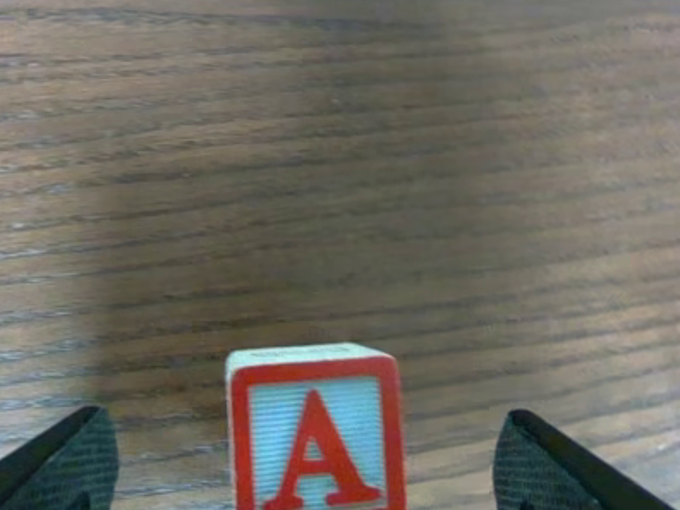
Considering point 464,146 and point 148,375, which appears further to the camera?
point 464,146

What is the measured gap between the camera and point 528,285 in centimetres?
13.9

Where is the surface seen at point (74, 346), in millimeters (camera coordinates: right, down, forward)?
(-57, 19, 116)

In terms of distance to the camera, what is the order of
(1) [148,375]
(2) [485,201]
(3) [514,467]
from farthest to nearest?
(2) [485,201] > (1) [148,375] > (3) [514,467]

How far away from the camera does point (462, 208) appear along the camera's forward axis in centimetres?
13.7

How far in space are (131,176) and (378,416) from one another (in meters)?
0.07

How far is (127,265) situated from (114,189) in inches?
0.67

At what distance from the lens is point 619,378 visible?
14.2cm

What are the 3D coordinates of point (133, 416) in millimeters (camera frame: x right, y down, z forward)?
(-44, 35, 117)

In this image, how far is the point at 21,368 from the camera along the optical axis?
0.11 metres

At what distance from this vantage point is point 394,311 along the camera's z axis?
0.431 feet

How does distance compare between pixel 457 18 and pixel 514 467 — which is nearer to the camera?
pixel 514 467

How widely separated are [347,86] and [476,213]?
0.144ft

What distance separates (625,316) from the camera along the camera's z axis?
0.472ft

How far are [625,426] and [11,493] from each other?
0.440ft

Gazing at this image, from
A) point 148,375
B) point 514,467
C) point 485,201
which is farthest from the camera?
point 485,201

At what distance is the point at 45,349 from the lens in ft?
0.38

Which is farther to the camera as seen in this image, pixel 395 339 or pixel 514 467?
pixel 395 339

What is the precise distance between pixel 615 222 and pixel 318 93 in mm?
82

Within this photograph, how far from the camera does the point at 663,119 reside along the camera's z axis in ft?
0.50

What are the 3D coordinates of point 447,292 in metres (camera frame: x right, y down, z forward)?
(0.025, 0.009, 0.134)

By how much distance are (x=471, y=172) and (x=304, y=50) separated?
0.164 feet

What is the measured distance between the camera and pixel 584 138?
14.6 centimetres
